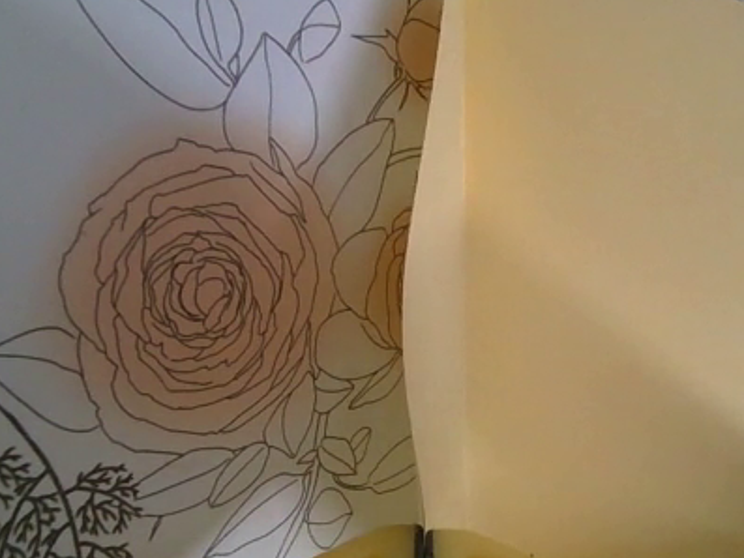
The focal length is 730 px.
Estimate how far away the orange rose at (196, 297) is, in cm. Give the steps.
Actual span ≈ 3.9 cm
Edge pixels: (190, 449), (202, 147)
Apparent span = √((202 − 190)² + (449 − 147)²) = 302 px
Depth = focal length × actual span / apparent span = 730 × 3.9 / 302 = 9.4 cm
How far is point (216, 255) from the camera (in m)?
0.096
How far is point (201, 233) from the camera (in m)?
0.094
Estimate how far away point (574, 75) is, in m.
0.114
